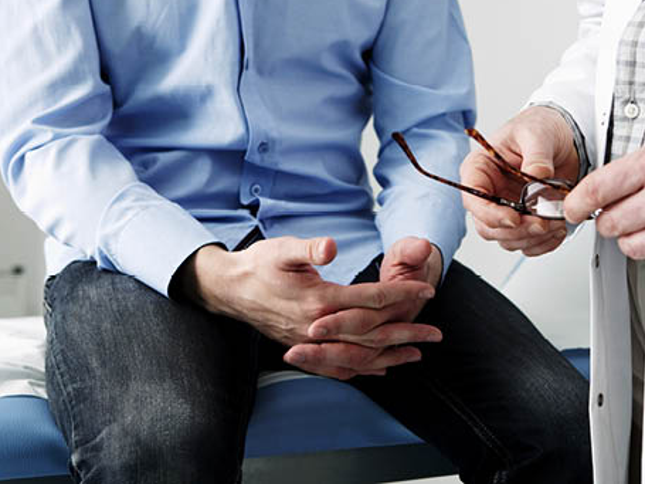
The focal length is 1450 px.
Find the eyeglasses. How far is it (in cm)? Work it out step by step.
Location: (530, 192)
Endpoints: (391, 136), (563, 203)
Apparent size = √((563 − 391)² + (203 − 136)²) = 185 px
Real size ≈ 13.9 cm
Depth = focal length × real size / apparent size = 1450 × 13.9 / 185 = 108.9 cm
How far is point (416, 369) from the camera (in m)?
1.30
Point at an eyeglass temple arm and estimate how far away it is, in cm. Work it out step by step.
Location: (454, 183)
Endpoints: (391, 138), (526, 212)
Apparent size = √((526 − 391)² + (212 − 138)²) = 154 px
Real size ≈ 11.6 cm
Depth = focal length × real size / apparent size = 1450 × 11.6 / 154 = 109.2 cm
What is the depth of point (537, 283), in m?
1.64
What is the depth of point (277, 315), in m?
1.23
